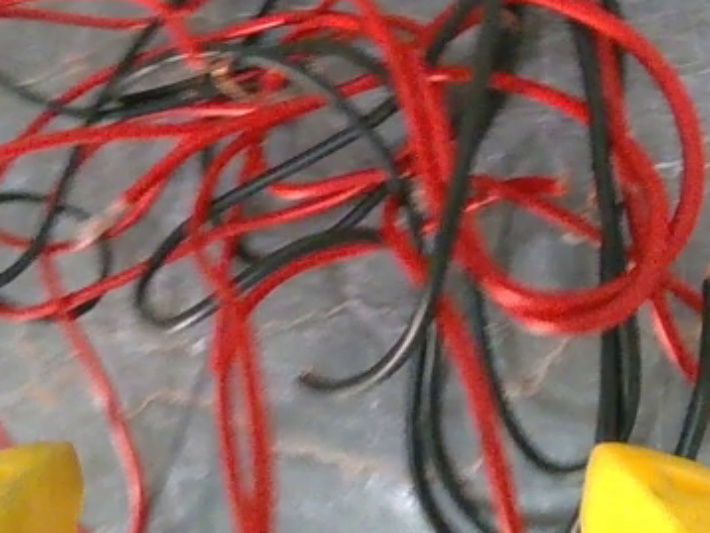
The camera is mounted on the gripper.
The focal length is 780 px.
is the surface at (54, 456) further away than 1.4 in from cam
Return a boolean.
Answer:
True
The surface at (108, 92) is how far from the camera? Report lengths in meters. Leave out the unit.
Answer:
0.198
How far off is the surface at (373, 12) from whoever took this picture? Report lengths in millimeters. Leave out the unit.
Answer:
150
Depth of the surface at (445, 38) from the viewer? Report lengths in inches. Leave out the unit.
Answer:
5.8
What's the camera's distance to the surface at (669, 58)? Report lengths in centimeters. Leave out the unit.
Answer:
15.1
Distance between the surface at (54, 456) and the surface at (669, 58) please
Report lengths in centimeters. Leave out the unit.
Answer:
13.0
